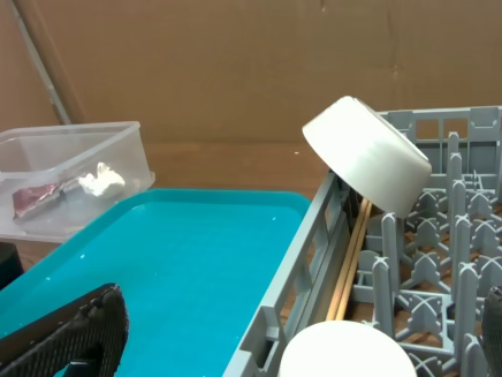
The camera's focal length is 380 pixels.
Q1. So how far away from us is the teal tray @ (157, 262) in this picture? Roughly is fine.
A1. 43 centimetres

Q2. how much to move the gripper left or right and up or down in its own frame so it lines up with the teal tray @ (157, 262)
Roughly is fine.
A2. left 17 centimetres, down 21 centimetres

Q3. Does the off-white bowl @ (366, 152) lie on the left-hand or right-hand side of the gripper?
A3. right

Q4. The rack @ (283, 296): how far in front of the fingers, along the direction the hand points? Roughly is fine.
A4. 10 centimetres

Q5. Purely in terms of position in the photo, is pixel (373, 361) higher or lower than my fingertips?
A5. lower

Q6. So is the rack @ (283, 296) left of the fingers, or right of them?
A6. left

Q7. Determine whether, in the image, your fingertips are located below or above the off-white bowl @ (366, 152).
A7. below

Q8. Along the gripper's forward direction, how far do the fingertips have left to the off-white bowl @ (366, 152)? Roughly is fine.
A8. 18 centimetres

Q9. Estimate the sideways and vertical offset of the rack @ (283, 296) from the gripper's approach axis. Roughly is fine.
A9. left 1 centimetre, down 9 centimetres

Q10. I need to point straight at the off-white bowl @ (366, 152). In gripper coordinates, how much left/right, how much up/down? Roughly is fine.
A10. right 5 centimetres, down 3 centimetres

